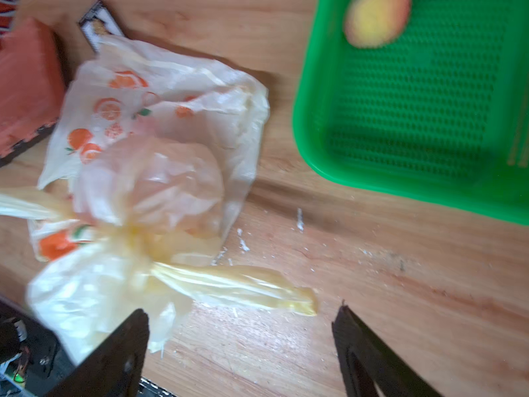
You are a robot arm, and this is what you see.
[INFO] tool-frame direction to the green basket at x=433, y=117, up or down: up
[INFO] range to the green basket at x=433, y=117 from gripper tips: 13.3 in
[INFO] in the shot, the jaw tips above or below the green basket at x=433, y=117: below
